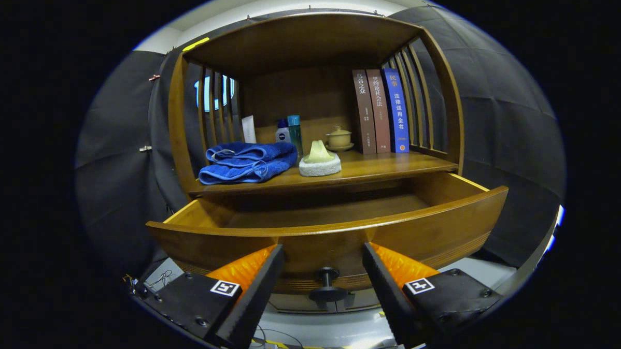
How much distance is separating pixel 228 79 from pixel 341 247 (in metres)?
0.628

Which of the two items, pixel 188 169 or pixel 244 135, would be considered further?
pixel 244 135

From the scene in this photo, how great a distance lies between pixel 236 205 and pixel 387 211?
0.370m

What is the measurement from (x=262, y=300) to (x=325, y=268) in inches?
3.49

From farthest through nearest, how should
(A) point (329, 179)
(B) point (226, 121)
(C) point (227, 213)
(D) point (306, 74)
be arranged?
(D) point (306, 74), (B) point (226, 121), (C) point (227, 213), (A) point (329, 179)

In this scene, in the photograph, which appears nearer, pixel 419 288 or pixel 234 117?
pixel 419 288

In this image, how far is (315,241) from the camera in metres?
0.139

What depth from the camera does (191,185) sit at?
0.287 m

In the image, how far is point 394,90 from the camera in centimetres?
34.9

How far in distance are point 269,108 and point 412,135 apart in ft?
1.599

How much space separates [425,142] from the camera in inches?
14.47

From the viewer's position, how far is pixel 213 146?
1.268ft

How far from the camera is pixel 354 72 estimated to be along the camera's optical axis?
0.365 m

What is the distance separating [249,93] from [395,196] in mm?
638

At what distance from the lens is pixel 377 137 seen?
414mm

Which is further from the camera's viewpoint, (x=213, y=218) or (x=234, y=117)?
(x=234, y=117)

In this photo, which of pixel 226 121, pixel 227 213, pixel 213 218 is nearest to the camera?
pixel 213 218

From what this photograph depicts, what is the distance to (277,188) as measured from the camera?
0.267 metres

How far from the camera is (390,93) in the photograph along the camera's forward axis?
354 mm

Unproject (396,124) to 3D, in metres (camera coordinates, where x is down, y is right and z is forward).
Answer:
(-0.152, 0.218, 0.378)

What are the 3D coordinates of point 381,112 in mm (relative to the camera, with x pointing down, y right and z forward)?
(-191, 182, 390)

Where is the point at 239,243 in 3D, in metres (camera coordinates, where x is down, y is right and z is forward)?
(0.077, -0.072, 0.145)

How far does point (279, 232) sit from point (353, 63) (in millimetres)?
659
